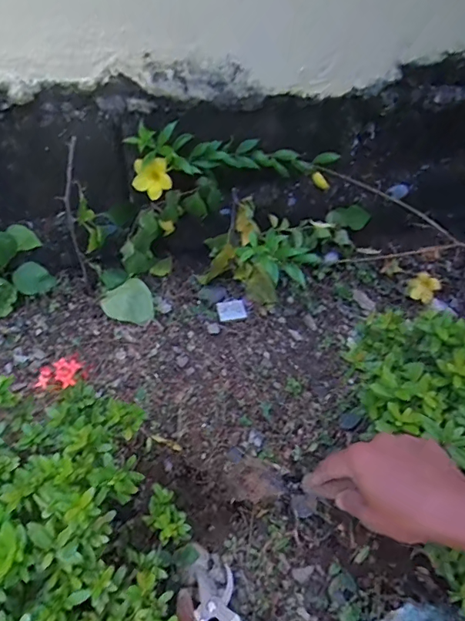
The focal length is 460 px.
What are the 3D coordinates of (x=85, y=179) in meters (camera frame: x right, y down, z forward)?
(-0.240, -0.213, 0.752)

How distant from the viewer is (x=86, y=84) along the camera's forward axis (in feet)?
2.096

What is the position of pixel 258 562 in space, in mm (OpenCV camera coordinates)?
(32, 314, 575)

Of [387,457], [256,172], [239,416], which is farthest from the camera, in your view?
[256,172]

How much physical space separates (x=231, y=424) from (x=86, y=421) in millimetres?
244

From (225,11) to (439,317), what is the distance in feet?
2.012

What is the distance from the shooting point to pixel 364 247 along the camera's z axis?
3.068 feet

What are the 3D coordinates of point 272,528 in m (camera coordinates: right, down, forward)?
(0.051, 0.282, 0.597)

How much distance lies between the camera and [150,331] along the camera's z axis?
0.775 metres

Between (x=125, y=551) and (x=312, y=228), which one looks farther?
(x=312, y=228)

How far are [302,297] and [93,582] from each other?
0.565 metres

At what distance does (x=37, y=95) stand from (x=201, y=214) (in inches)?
11.34

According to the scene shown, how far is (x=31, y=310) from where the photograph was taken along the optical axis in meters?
0.813

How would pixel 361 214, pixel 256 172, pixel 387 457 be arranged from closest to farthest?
pixel 387 457, pixel 256 172, pixel 361 214

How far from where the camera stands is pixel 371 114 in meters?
0.758

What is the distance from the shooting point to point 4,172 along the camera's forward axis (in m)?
0.721

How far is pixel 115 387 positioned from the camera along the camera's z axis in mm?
704

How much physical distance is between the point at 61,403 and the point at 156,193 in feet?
1.249

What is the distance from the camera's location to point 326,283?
87.4cm

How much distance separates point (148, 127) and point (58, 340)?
0.373 meters

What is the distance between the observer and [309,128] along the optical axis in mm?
853

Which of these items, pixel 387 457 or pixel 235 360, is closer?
pixel 387 457
